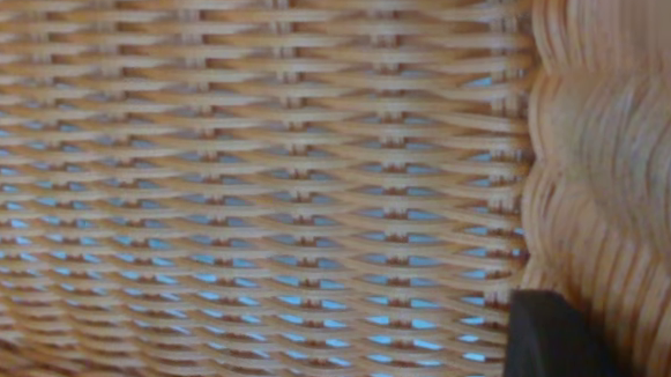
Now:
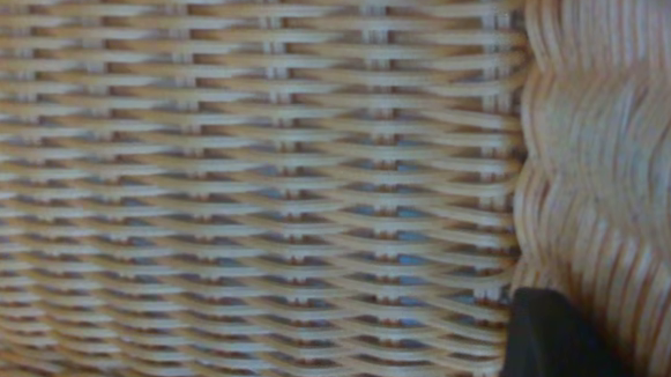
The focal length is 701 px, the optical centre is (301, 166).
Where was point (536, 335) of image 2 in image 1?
on the gripper
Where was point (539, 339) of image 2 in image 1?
on the gripper
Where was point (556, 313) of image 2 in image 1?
on the gripper
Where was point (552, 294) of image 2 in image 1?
on the gripper
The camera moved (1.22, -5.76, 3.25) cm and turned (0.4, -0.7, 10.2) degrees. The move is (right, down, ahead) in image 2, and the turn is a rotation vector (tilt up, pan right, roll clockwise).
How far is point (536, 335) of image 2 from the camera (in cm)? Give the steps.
Match in image 1: it moves with the camera, so can't triangulate
Depth ~ 10.7 cm
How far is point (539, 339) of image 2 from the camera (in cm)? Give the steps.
Match in image 1: it moves with the camera, so can't triangulate
Depth ~ 10.5 cm
